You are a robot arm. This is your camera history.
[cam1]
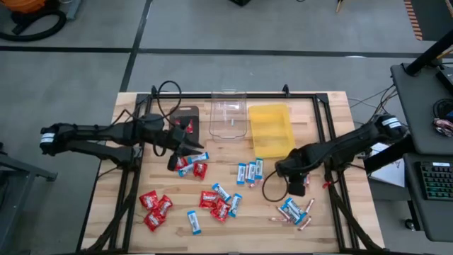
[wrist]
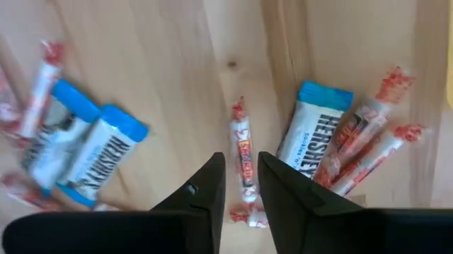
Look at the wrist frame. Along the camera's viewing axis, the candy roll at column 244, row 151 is 15.8 cm out.
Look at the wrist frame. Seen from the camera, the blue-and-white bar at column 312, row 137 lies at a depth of 14.5 cm.
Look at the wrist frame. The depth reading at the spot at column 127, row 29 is 14.0 cm.
